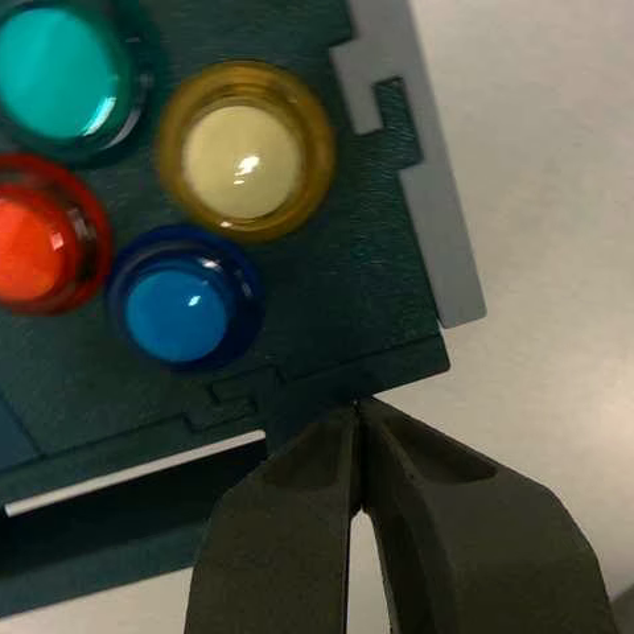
Query: Planning a pinch grasp on the blue button @ x=176, y=313: how wide is it (centimetres)?
Result: 1.8 centimetres
Query: What is the distance between the camera and the blue button @ x=176, y=313?
a) 3.5 centimetres
b) 2.1 centimetres
c) 9.9 centimetres
d) 5.9 centimetres
Result: c
